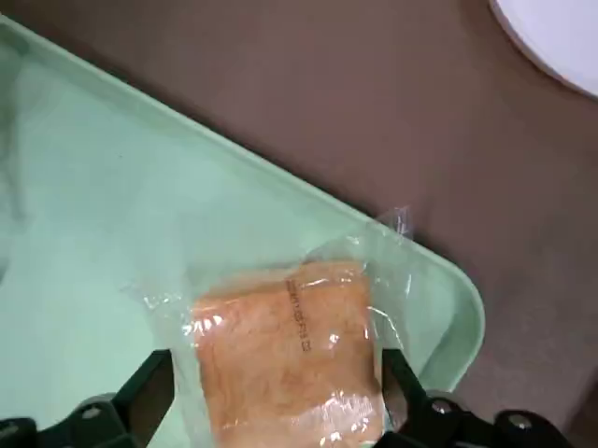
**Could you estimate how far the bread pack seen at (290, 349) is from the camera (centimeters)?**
14.6 centimeters

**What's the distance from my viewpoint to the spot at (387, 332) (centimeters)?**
18.2 centimeters

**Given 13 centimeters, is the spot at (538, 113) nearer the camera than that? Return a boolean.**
false

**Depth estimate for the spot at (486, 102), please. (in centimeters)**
17.1 centimeters

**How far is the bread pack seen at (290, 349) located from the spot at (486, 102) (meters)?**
0.146 meters

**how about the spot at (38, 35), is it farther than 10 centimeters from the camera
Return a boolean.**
true

